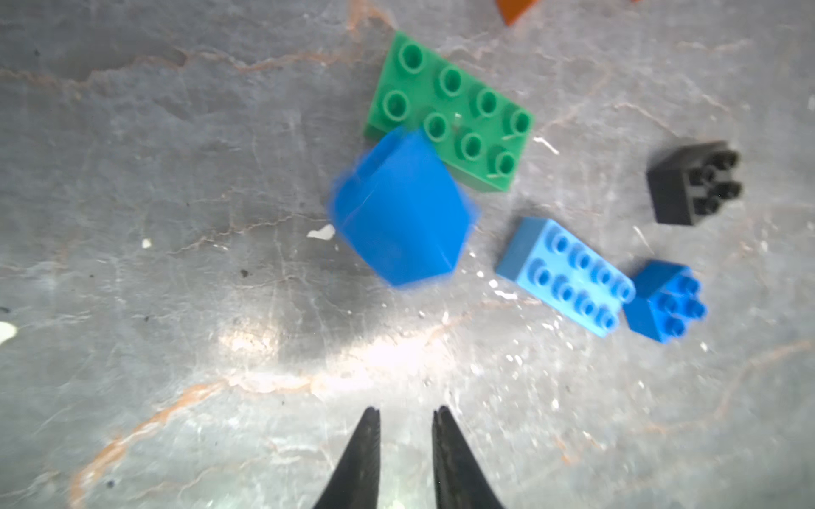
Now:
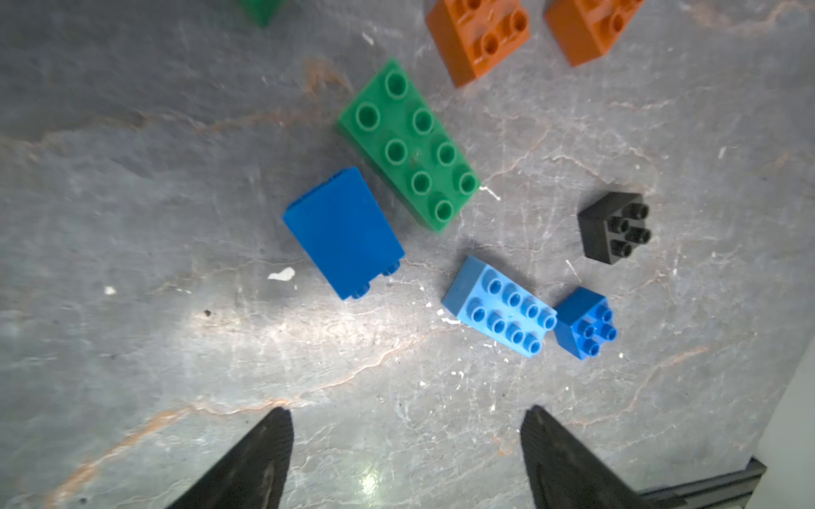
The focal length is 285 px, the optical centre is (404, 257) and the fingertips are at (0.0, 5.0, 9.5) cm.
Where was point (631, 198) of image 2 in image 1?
[712, 148]
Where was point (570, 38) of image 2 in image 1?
out of view
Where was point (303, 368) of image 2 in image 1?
[344, 342]
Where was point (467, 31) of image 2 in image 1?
out of view
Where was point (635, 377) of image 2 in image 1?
[722, 375]
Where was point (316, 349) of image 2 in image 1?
[358, 320]
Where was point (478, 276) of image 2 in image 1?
[539, 233]
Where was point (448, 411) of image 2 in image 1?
[504, 404]
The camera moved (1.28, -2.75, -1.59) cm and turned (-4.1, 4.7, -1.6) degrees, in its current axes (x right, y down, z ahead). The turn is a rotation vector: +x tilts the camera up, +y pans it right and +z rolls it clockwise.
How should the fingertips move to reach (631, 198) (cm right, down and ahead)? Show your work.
Match in image 1: (712, 148)
Lens distortion: small
Without the rotation = (712, 148) rotated by (4.1, -4.7, 1.6) degrees = (676, 142)
Disparity in y = 142 - 198 = -56 px
Pixels from centre = 142 - 257 = -115 px
Depth = (focal length · move down - pixels from centre · move ahead) / disparity = (285 · (-2.75) - (-115) · (-1.59)) / (-56) = (-783.75 - 182.85) / (-56) = -966.6 / (-56) = 17.3 cm
Right of the camera ≈ 13.9 cm
Down from the camera ≈ -3.4 cm
From the fingertips = (right, down, depth) - fingertips = (13.9, -3.4, 17.3) - (0.0, 5.0, 9.5) = (13.9, -8.4, 7.8) cm
Between the fingers? no
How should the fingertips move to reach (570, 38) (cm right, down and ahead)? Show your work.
Match in image 1: out of view, so can't triangulate
Depth ≈ 14.4 cm
Right of the camera ≈ 8.4 cm
Down from the camera ≈ -10.4 cm
From the fingertips = (right, down, depth) - fingertips = (8.4, -10.4, 14.4) - (0.0, 5.0, 9.5) = (8.4, -15.4, 4.9) cm
Between the fingers? no
